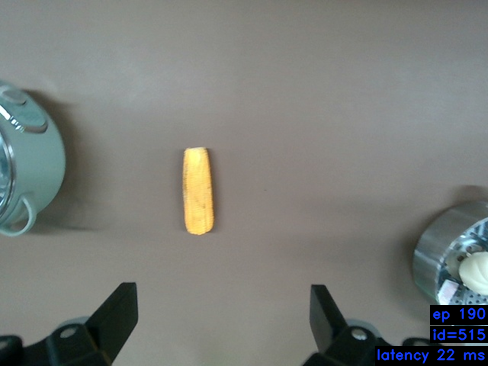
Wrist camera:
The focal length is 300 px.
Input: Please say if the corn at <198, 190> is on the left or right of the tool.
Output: Left.
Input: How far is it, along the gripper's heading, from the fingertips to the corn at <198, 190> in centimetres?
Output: Around 35.1 centimetres.
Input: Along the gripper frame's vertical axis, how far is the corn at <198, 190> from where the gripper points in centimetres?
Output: 0.9 centimetres up.
